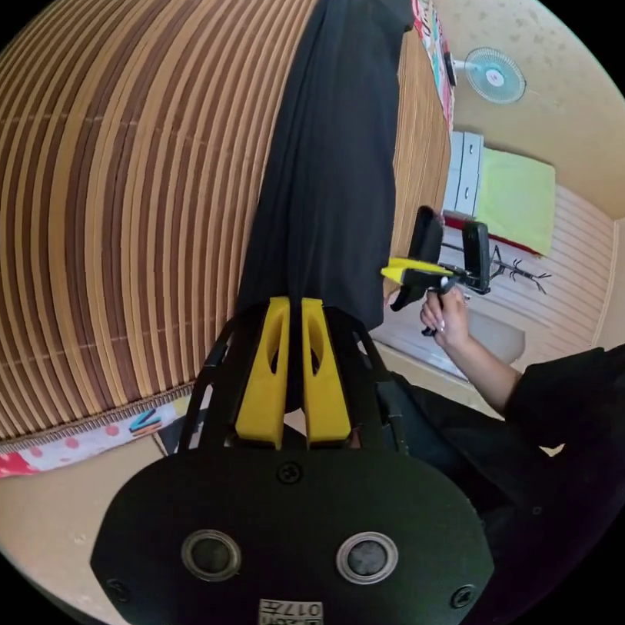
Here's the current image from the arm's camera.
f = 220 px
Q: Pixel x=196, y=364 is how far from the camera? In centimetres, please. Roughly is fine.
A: about 19 centimetres
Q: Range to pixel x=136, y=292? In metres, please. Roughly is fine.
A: about 0.12 metres
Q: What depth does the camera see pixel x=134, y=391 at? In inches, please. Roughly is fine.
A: about 5 inches
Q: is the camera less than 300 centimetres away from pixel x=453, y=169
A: yes
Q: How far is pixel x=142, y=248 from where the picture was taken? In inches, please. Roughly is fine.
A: about 5 inches
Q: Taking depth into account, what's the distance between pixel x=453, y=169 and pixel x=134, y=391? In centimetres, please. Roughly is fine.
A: about 286 centimetres
